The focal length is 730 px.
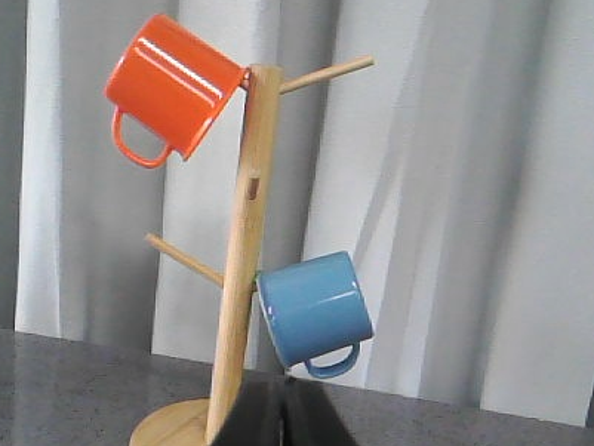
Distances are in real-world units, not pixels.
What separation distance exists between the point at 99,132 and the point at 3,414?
0.257 m

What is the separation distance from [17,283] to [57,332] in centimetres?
6.9

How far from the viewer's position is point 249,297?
20.38 inches

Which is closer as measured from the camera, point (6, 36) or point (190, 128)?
point (190, 128)

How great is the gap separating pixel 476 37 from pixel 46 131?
37.1cm

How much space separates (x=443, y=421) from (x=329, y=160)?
25.3 cm

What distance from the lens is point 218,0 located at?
604 mm

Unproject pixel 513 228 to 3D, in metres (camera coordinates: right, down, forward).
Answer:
(0.190, 0.006, 0.649)

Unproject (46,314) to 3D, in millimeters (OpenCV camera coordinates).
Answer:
(-244, 89, 704)

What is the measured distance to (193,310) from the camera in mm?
692

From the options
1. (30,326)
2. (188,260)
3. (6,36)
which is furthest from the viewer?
(30,326)

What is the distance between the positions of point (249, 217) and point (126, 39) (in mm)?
246

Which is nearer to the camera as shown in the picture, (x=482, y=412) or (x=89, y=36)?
(x=89, y=36)

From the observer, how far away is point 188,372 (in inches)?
26.41

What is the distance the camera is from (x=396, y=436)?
0.614 meters

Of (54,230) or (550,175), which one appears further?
(54,230)

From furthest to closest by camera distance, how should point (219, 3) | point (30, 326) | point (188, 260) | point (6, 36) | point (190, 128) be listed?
1. point (30, 326)
2. point (6, 36)
3. point (219, 3)
4. point (188, 260)
5. point (190, 128)

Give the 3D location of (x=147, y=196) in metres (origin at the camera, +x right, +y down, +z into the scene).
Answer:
(-0.141, -0.025, 0.685)

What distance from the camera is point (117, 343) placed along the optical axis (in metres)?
0.728

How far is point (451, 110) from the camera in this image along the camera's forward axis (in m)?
0.619

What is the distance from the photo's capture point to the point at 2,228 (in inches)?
28.15

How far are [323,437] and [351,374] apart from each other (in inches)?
23.94

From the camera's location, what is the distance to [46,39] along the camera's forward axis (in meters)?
0.606
